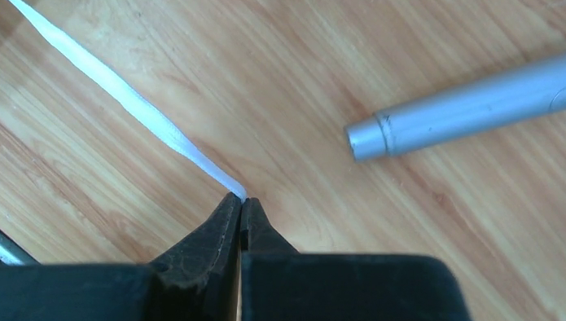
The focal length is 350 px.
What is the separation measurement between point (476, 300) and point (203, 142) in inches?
9.32

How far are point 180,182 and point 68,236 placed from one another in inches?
3.99

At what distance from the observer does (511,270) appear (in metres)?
0.27

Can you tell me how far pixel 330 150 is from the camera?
0.24 meters

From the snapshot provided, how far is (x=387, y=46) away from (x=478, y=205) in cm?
13.0

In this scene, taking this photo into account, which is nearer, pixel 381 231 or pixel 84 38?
pixel 84 38

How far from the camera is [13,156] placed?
24.0 cm

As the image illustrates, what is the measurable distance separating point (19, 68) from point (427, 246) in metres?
0.32

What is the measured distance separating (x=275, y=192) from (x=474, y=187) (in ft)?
0.46

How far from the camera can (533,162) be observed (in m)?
0.25

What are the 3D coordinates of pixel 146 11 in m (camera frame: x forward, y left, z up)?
(0.221, 0.089, 0.097)

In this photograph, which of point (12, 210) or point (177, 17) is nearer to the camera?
point (177, 17)

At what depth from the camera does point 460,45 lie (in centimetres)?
23.1

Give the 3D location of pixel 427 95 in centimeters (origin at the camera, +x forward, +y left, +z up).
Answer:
(22.2, -8.9, 4.0)

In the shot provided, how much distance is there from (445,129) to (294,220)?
11.6 centimetres

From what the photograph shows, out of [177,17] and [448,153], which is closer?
[177,17]

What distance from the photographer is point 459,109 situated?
21.2 centimetres

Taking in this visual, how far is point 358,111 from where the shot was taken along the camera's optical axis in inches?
9.43

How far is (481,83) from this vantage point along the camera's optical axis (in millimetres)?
214

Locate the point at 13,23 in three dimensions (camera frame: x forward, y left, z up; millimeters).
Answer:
(219, 181, 92)

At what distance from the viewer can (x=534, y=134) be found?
0.807 ft
